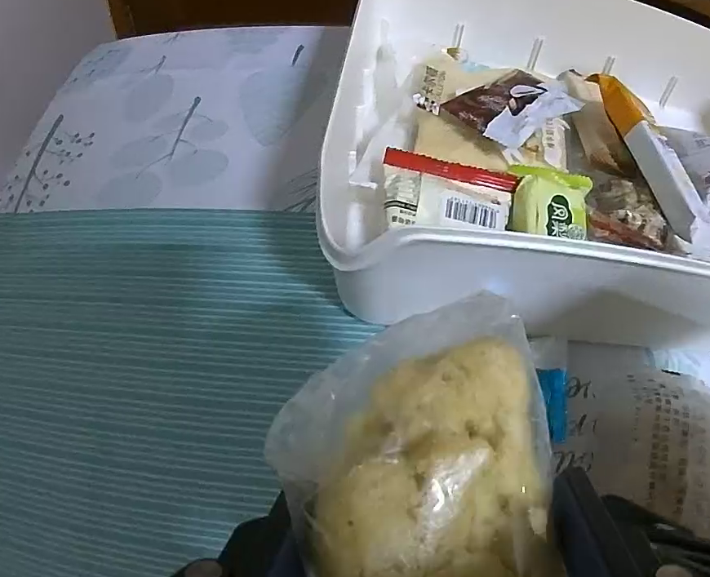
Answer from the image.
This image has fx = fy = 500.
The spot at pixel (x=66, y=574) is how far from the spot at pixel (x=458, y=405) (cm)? About 20.4 cm.
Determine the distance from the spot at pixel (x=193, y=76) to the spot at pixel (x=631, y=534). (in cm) About 38.0 cm.
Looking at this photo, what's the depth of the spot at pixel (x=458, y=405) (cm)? About 10.0 cm.
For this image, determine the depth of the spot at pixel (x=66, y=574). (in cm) About 17.6 cm.
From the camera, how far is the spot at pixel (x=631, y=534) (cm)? About 7.7 cm.
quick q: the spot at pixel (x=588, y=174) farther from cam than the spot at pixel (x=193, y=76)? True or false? False.
